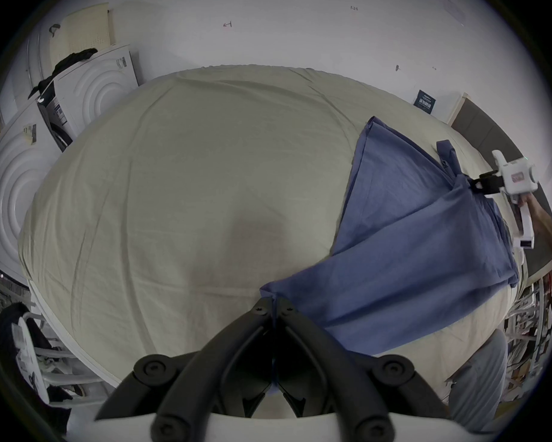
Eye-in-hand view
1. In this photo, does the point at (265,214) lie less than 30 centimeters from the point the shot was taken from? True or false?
True.
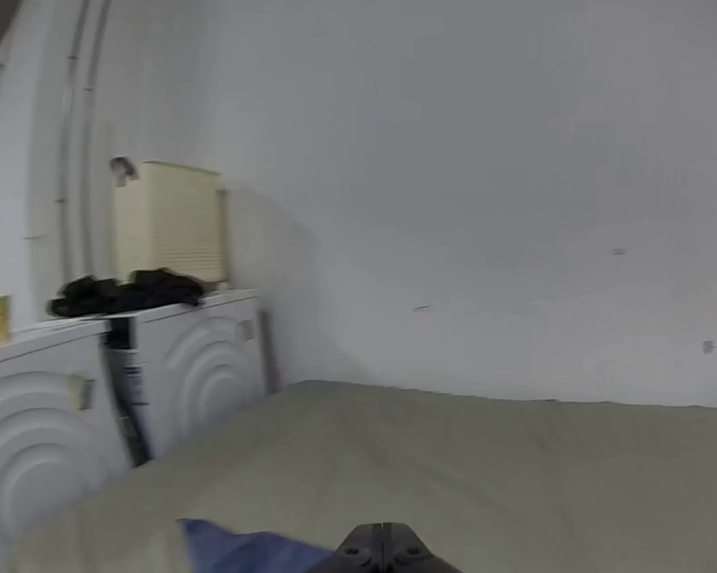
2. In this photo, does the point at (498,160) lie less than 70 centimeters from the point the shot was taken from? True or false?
False.
